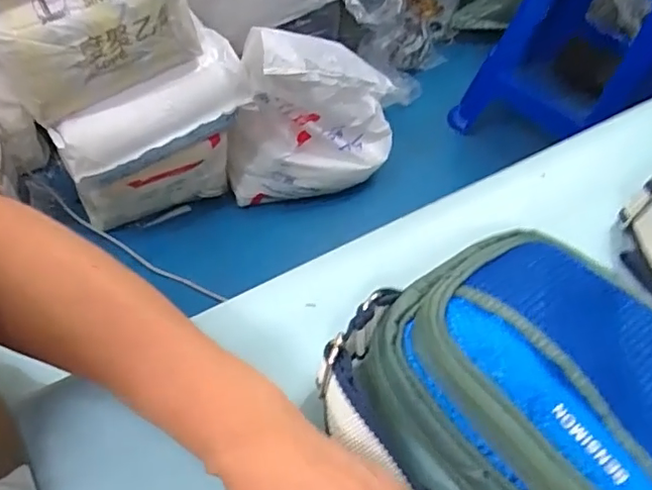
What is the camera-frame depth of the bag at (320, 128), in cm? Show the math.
Edge pixels: (277, 28), (277, 201)
Actual span parallel to the image plane: about 38.2 cm
Span in the image = 201 - 28 = 173 px
Focal length: about 570 px
Depth = focal length * actual span / span in the image = 570 * 38.2 / 173 = 125.9 cm
